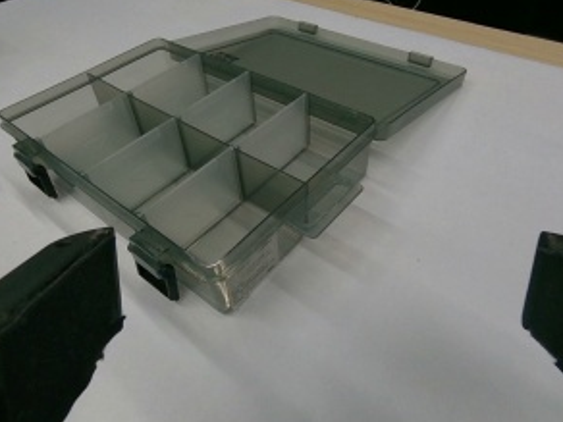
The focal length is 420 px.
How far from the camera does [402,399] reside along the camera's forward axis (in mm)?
170

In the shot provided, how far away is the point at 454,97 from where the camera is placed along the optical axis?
1.029 ft

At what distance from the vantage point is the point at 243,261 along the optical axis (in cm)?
18.1

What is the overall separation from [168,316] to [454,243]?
0.151m

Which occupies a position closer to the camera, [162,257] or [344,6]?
[162,257]

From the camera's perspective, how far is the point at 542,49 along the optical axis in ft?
1.138

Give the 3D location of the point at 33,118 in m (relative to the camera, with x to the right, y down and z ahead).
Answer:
(-0.164, -0.061, 0.274)

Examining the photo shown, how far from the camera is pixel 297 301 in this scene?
0.204 metres

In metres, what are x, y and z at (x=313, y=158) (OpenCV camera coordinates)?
(0.021, -0.034, 0.275)

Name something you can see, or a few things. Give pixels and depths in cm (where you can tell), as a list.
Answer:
- white table (467, 218): 23.3 cm
- smoky clear plastic organiser box (189, 160)

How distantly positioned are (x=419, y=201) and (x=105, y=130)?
20.0 cm

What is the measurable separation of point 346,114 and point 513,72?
0.172m

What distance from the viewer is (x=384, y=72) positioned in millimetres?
338

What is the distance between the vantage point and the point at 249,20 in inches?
17.17

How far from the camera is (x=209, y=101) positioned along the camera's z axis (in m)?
0.261

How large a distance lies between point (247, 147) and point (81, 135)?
4.21 inches

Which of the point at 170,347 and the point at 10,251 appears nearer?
the point at 170,347

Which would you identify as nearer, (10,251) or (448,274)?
(448,274)
